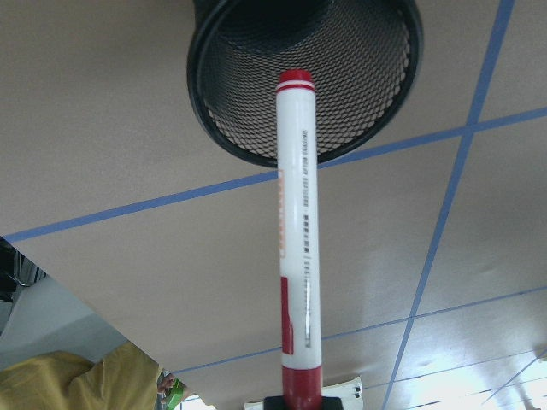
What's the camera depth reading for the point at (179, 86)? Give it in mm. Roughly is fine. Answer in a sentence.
The camera is 268 millimetres from the point at (179, 86).
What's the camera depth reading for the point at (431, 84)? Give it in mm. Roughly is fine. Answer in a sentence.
The camera is 295 millimetres from the point at (431, 84).
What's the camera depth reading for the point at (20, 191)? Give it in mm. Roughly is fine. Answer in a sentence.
The camera is 319 millimetres from the point at (20, 191).
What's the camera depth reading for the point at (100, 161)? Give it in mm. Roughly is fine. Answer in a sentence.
The camera is 308 millimetres from the point at (100, 161).
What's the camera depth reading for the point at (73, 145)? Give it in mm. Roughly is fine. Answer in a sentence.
The camera is 292 millimetres from the point at (73, 145).
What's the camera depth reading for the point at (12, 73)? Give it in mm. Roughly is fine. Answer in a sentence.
The camera is 243 millimetres from the point at (12, 73).
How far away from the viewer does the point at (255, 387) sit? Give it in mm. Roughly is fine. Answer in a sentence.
It's roughly 835 millimetres from the lens.
